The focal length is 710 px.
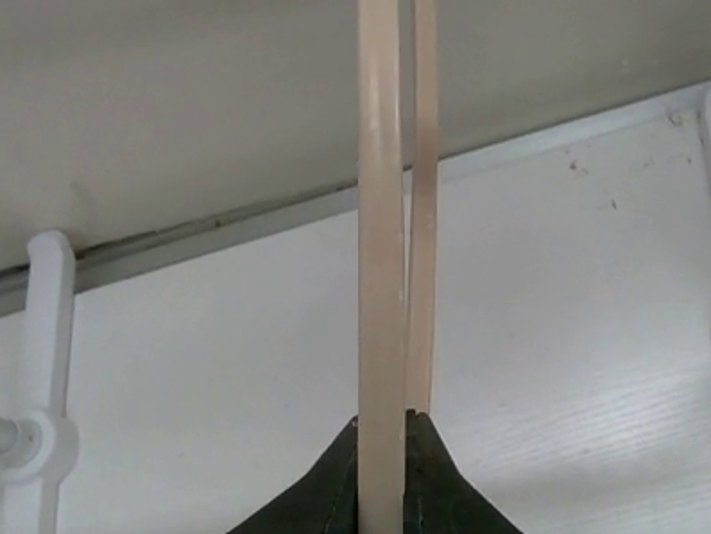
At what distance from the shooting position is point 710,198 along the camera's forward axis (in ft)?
1.584

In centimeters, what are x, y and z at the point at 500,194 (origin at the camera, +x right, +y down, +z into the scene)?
(11.1, -5.5, 53.9)

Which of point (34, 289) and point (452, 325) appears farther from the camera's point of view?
point (34, 289)

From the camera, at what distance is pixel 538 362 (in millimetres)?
466

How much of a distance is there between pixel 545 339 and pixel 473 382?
0.187ft

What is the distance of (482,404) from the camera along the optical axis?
0.464m

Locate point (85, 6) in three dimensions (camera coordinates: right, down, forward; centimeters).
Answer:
(-16.1, -15.5, 45.4)

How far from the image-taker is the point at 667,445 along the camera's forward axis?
41.4 centimetres

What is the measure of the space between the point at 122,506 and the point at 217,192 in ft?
0.843

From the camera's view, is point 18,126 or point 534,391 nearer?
point 534,391

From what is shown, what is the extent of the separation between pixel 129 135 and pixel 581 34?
33.3 cm

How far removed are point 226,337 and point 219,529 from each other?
0.476 ft

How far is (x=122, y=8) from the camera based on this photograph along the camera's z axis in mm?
457

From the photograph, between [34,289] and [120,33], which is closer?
[120,33]

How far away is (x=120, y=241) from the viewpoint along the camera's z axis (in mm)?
646

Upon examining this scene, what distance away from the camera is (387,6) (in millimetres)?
107

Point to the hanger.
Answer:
(378, 171)

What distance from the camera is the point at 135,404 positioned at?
1.807 ft
